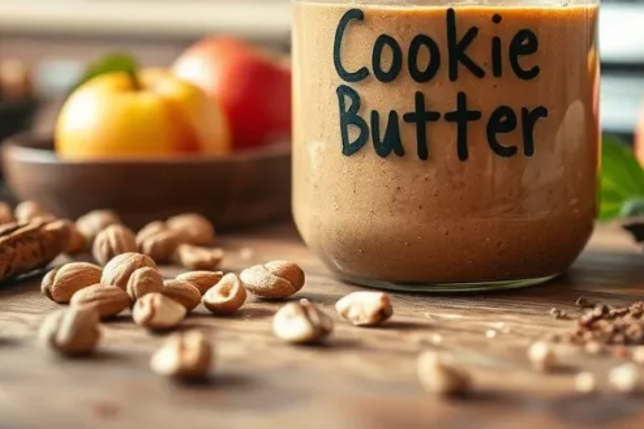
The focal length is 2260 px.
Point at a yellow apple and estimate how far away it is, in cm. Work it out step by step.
Position in the image: (138, 118)
Endpoints: (59, 116), (224, 120)
Apparent size = sqrt((224 - 59)^2 + (120 - 116)^2) = 165 px
True size ≈ 5.9 cm
Depth = focal length * true size / apparent size = 2260 * 5.9 / 165 = 80.8 cm
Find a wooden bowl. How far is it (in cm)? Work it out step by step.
Position in the image: (154, 185)
Endpoints: (4, 174), (290, 193)
Apparent size = sqrt((290 - 4)^2 + (193 - 174)^2) = 287 px
True size ≈ 10.0 cm
Depth = focal length * true size / apparent size = 2260 * 10.0 / 287 = 78.7 cm
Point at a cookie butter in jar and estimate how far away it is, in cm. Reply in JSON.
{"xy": [447, 39], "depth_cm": 68.9}
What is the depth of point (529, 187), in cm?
69.5
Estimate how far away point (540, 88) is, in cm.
69.7
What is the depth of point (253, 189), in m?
0.799
